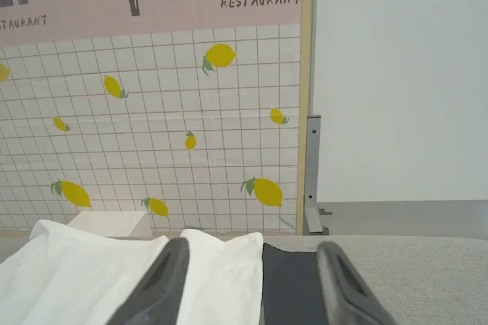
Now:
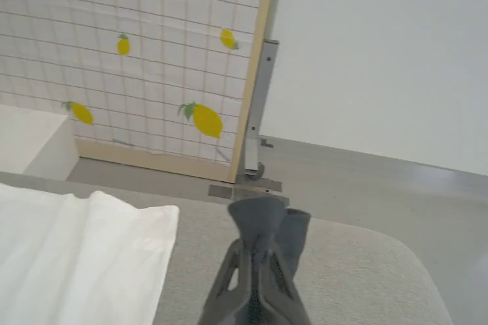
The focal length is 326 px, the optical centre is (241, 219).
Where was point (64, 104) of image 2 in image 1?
[143, 201]
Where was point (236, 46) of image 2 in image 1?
[285, 120]
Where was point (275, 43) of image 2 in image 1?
[318, 117]
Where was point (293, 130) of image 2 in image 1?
[351, 192]
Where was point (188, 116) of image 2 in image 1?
[250, 191]
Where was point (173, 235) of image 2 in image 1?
[260, 255]
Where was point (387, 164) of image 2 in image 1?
[458, 211]
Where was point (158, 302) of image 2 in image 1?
[260, 308]
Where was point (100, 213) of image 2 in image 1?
[192, 244]
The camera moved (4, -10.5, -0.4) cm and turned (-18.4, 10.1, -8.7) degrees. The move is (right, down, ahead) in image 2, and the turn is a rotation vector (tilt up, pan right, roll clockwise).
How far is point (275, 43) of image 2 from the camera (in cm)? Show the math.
Same point in image 1: (318, 117)
Lens distortion: small
Corrected for the turn = (318, 117) rotated by (18.4, -10.1, 8.7) degrees = (291, 2)
Parallax in y = 2 − 43 = -41 px
Pixels from centre = 2 − 219 = -217 px
Depth = (focal length × move down − pixels from centre × move ahead) / parallax = (326 × (-10.5) − (-217) × (-0.4)) / (-41) = (-3423 − 86.8) / (-41) = -3509.8 / (-41) = 85.6 cm
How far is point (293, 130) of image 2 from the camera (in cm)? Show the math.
Same point in image 1: (351, 192)
Lens distortion: small
Corrected for the turn = (351, 192) rotated by (18.4, -10.1, 8.7) degrees = (306, 98)
Parallax in y = 98 − 130 = -32 px
Pixels from centre = 98 − 219 = -121 px
Depth = (focal length × move down − pixels from centre × move ahead) / parallax = (326 × (-10.5) − (-121) × (-0.4)) / (-32) = (-3423 − 48.4) / (-32) = -3471.4 / (-32) = 108.5 cm
